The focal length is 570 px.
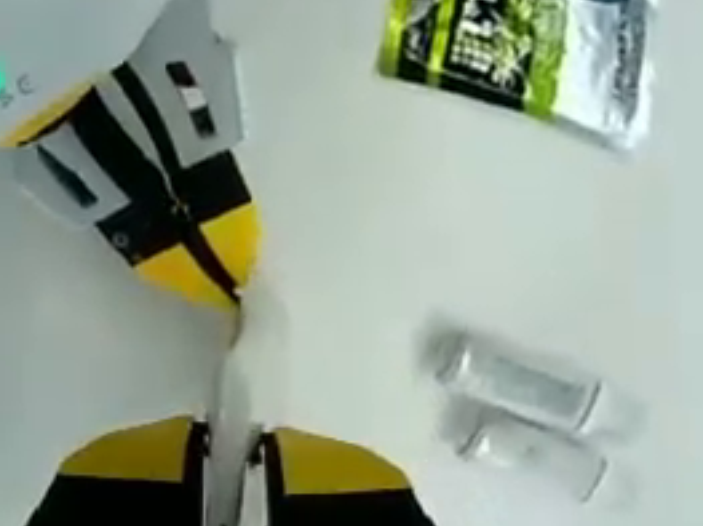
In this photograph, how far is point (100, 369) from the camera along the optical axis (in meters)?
0.26

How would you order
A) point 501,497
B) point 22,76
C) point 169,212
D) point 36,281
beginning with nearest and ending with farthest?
point 22,76 < point 169,212 < point 36,281 < point 501,497

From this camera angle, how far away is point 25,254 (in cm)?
25.0

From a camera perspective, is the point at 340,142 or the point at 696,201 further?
the point at 696,201

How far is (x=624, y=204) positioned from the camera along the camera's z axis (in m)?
0.29

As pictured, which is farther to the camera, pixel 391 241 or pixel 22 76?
pixel 391 241

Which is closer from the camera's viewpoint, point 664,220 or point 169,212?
point 169,212

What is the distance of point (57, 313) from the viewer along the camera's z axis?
0.836 feet

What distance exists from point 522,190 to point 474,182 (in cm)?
2.7

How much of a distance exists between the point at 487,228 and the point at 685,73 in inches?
6.66

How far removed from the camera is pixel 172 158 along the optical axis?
0.16 m

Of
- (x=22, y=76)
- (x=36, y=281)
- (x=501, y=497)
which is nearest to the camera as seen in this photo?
(x=22, y=76)

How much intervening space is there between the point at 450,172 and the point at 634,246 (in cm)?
12.0

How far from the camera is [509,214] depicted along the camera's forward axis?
28.1 cm

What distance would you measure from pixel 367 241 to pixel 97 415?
162 mm

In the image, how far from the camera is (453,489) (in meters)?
0.29

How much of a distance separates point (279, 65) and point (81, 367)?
0.18m

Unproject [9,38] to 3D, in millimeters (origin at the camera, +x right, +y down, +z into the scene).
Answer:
(-49, -32, 66)

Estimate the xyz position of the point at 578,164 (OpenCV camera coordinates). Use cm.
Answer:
(12.4, -4.8, 28.5)

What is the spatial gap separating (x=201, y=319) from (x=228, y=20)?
149 mm

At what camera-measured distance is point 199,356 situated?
0.27m

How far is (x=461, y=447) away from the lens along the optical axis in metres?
0.29

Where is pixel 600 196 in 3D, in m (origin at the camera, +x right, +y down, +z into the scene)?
(0.137, -0.031, 0.288)
